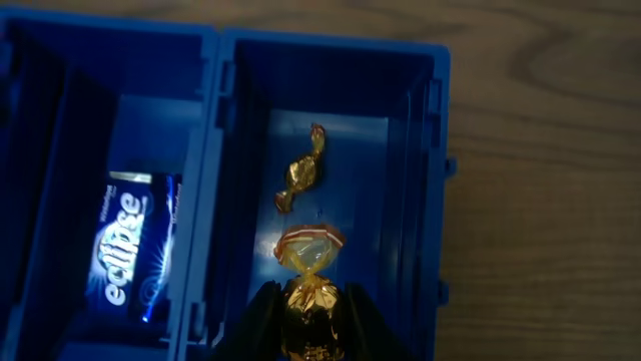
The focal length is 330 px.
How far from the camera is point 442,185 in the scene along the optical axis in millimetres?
132

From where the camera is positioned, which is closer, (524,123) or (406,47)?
(406,47)

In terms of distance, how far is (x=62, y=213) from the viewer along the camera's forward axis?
0.578ft

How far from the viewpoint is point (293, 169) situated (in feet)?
0.661

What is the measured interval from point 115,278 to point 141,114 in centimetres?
10.3

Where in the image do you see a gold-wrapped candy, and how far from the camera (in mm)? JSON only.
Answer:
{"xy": [311, 266], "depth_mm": 89}

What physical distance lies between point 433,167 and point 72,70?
192mm

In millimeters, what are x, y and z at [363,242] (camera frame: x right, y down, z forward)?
(28, 37, 206)

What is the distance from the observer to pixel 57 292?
0.177 m

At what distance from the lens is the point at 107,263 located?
17.7 cm

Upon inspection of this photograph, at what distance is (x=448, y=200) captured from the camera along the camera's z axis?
0.216 meters

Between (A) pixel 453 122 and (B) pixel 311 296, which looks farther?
(A) pixel 453 122

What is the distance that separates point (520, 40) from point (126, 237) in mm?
284

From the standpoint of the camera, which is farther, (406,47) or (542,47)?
(542,47)

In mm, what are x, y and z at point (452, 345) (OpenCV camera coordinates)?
(84, 101, 205)

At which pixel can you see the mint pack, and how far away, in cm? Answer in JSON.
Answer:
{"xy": [127, 246], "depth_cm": 17.6}

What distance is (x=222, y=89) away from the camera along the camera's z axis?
0.138 meters

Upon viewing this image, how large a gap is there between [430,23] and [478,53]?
1.57 inches

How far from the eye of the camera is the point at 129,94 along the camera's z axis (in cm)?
21.2
